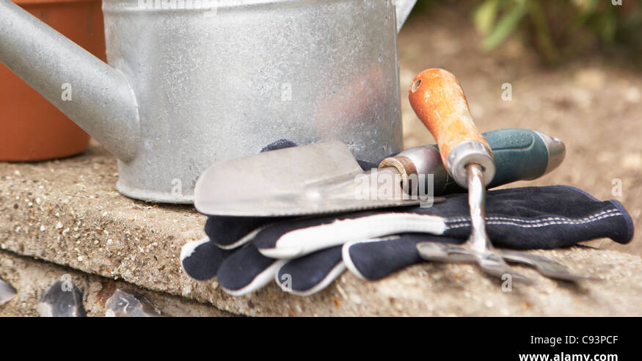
Operator: Work out how far the garden trowel is from the camera's viewpoint.
Robot: Around 954 millimetres.
Operator: How much jaw opening does the hand fork require?
Robot: Probably around 72 millimetres.
Operator: Report the longest visible dimension of the garden trowel.
Robot: I'd guess 254 millimetres.
